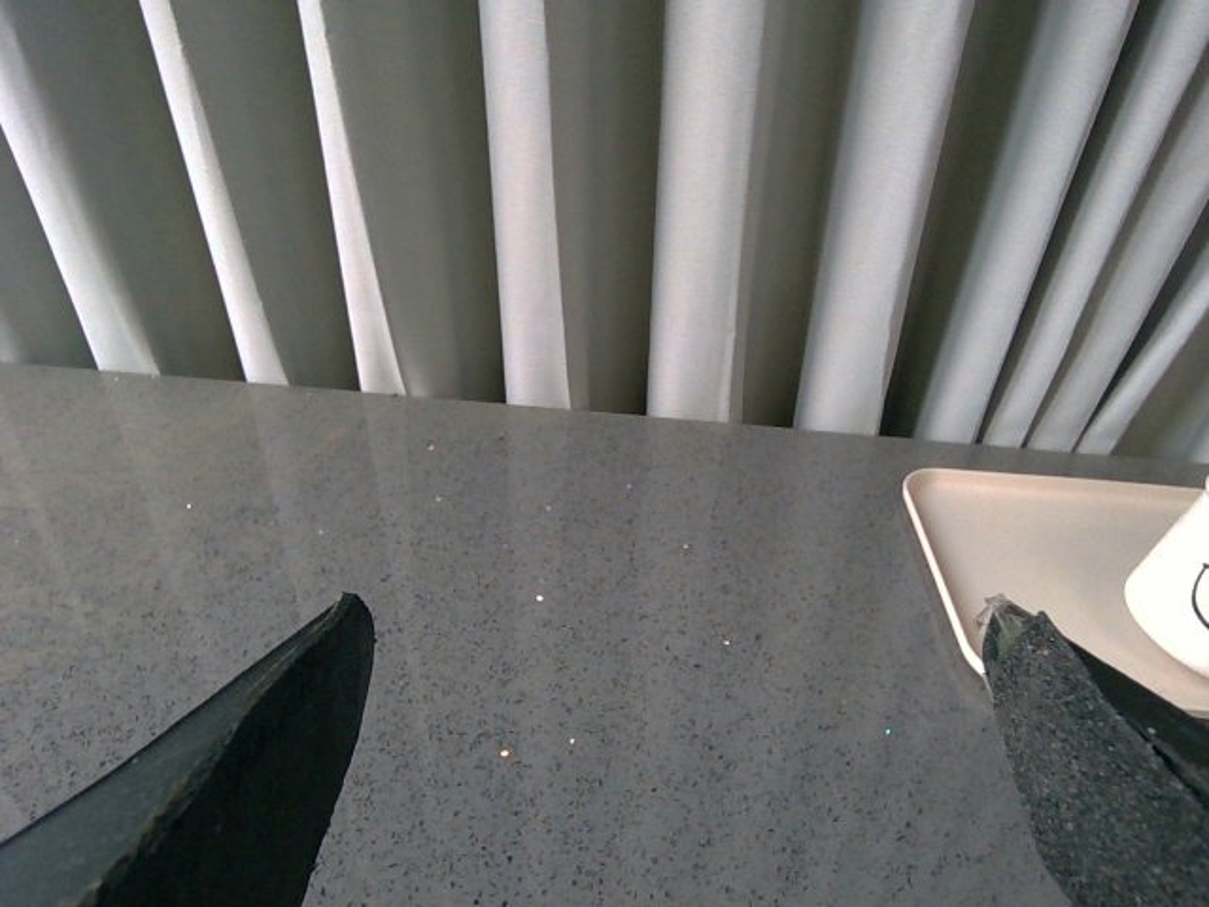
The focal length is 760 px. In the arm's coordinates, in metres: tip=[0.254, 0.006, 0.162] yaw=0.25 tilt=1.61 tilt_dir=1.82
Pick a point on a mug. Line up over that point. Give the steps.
Mug: pixel (1168, 584)
Where the gripper would land: below the image
Offset right in the image: about 0.306 m
Offset up in the image: about 0.249 m
Image right, in the arm's axes = (cos(yaw), sin(yaw)) = (cos(0.25), sin(0.25)) = (0.969, 0.247)
Image up, in the arm's axes = (-sin(yaw), cos(yaw)) = (-0.247, 0.969)
Move = offset right * image right + offset up * image up = 0.306 * (0.969, 0.247) + 0.249 * (-0.247, 0.969) = (0.235, 0.317) m
New position = tip + move = (0.254, 0.006) + (0.235, 0.317) = (0.489, 0.323) m
Distance to move = sqrt(0.235^2 + 0.317^2) = 0.395 m
Lined up before moving (within 0.02 m)? 0.395 >= 0.02, so no
